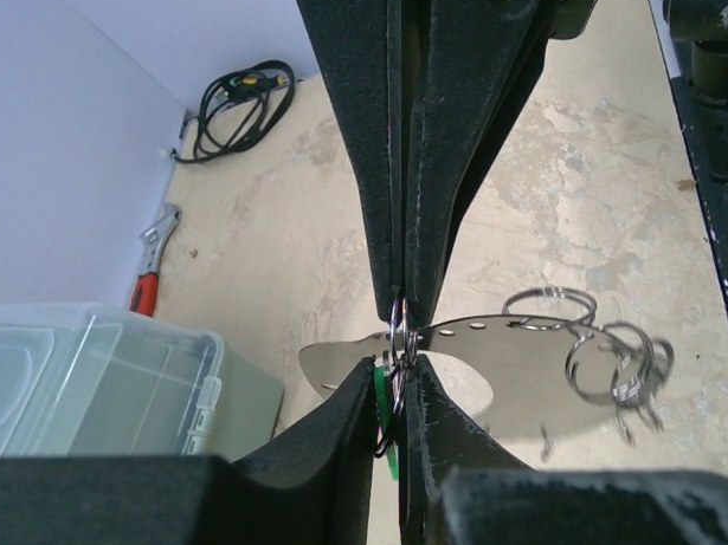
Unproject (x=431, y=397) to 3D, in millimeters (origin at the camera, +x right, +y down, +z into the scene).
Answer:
(15, 27, 107)

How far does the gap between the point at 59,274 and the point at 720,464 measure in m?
0.756

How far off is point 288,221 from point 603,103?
384mm

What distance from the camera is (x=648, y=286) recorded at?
383mm

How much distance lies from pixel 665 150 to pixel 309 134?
0.453m

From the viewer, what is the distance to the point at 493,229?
48.5 centimetres

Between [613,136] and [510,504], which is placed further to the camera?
[613,136]

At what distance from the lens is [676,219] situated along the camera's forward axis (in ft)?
1.296

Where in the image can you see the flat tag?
(470, 368)

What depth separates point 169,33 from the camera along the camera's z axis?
0.814 m

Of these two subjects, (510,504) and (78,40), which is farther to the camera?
(78,40)

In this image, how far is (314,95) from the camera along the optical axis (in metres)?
0.749

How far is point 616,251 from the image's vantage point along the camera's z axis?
1.344 feet

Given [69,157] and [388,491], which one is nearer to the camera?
[388,491]

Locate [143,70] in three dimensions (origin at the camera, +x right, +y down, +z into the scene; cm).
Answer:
(-35.7, -33.1, 87.9)

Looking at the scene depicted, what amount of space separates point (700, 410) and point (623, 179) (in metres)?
0.212

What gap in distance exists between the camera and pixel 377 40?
0.085 m

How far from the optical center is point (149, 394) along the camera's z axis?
0.395 metres
